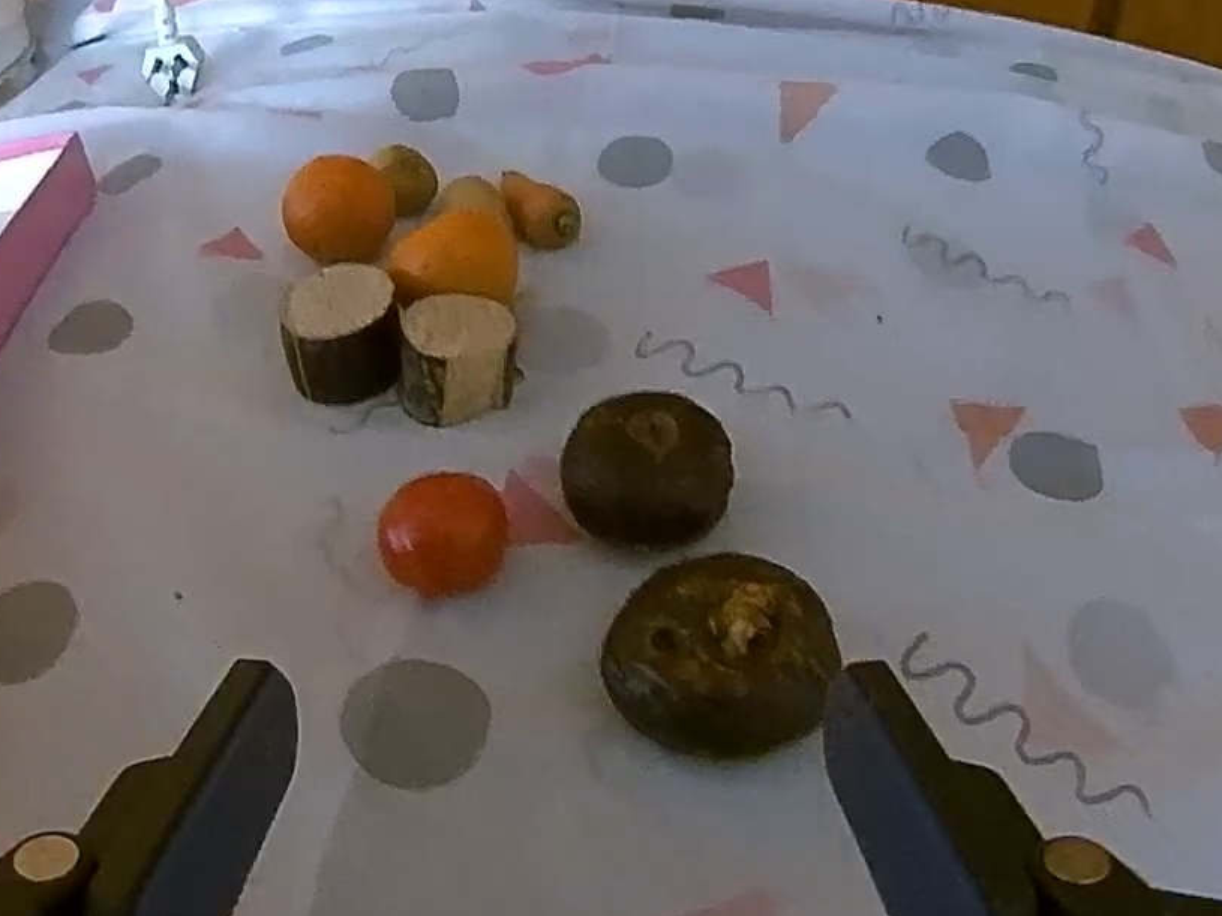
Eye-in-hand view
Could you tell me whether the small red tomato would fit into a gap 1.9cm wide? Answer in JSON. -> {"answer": false}
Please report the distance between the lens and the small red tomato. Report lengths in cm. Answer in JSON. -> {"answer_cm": 20.1}
